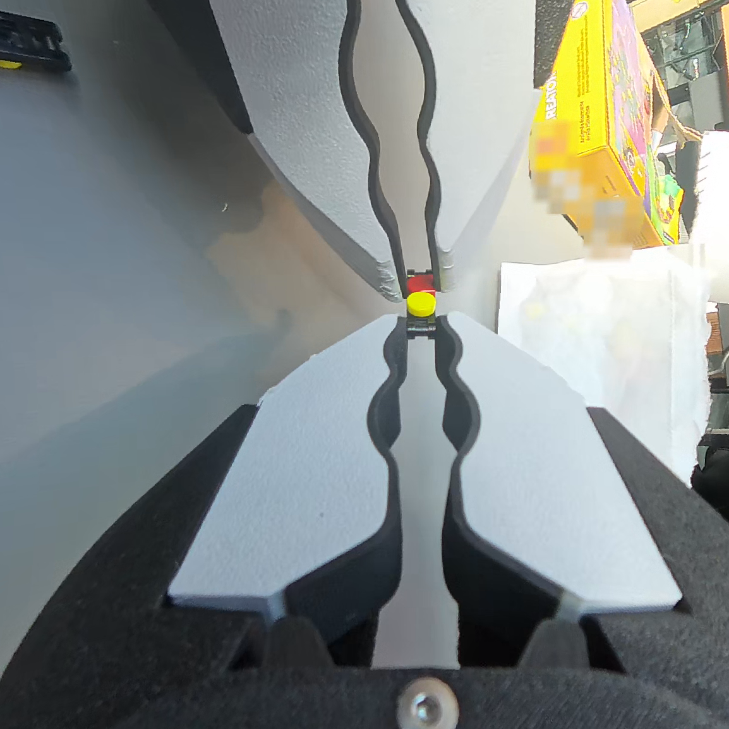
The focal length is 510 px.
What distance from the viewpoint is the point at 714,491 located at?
211.9 cm

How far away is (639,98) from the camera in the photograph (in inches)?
12.61

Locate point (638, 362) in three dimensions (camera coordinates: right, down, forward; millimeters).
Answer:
(118, -1, 202)

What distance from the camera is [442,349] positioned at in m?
0.118

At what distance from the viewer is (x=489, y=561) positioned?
0.219ft

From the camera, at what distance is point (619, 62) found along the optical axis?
284 millimetres

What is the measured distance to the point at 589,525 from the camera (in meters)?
0.069

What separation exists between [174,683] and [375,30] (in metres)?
0.218

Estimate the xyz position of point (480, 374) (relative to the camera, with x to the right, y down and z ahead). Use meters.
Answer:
(0.024, 0.002, 0.100)

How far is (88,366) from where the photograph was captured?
11.8 centimetres

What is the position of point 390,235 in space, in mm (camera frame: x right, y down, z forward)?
(8, -31, 124)

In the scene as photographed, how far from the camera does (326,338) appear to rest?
0.168 m

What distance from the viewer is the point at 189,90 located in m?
0.140

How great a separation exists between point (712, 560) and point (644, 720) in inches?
1.07
